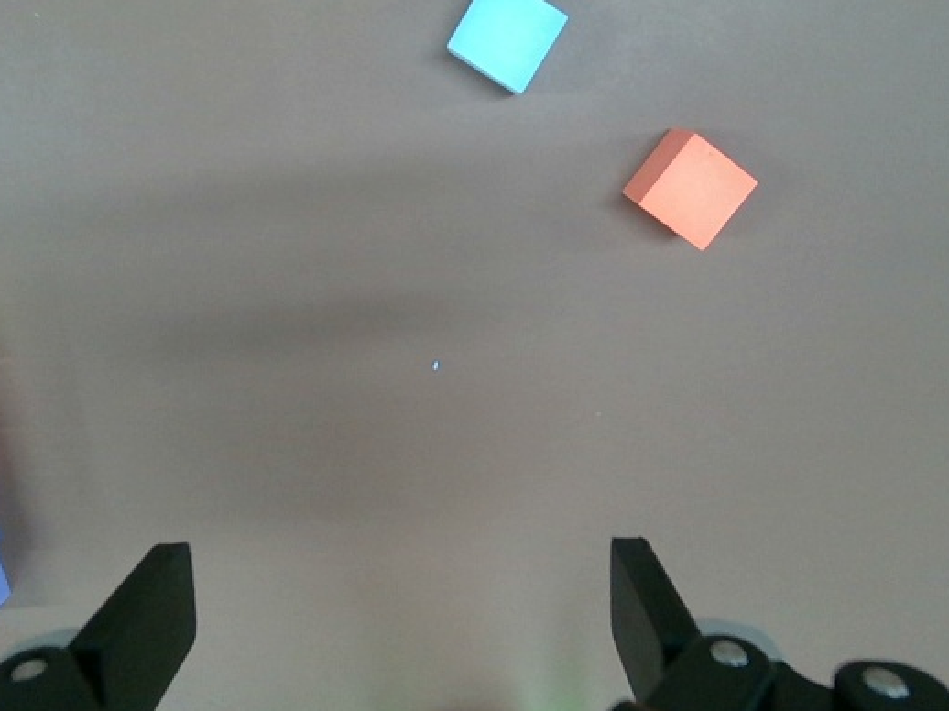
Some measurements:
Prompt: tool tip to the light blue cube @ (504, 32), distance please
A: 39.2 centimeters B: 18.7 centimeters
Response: A

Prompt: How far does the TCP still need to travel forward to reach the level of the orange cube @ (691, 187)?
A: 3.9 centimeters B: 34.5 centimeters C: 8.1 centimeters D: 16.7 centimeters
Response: B

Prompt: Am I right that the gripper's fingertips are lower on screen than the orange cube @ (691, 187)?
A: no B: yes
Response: B

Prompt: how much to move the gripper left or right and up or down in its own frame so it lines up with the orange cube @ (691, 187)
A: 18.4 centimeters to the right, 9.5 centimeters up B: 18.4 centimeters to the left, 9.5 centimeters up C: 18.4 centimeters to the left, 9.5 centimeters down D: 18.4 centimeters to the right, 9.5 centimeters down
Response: A

